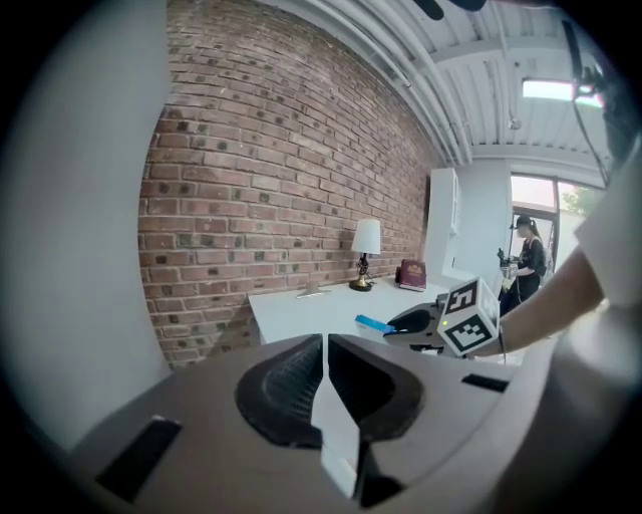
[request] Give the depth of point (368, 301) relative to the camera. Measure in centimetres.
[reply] Point (368, 301) sits about 66.7 centimetres away.
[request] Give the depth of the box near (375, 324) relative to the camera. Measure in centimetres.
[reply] The box near (375, 324) sits about 28.9 centimetres away.
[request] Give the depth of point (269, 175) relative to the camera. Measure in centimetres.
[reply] Point (269, 175) sits about 54.0 centimetres away.
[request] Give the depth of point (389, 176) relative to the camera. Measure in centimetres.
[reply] Point (389, 176) sits about 99.1 centimetres away.
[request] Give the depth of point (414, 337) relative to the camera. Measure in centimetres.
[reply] Point (414, 337) sits about 21.6 centimetres away.
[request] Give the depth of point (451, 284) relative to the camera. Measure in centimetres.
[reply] Point (451, 284) sits about 123.8 centimetres away.
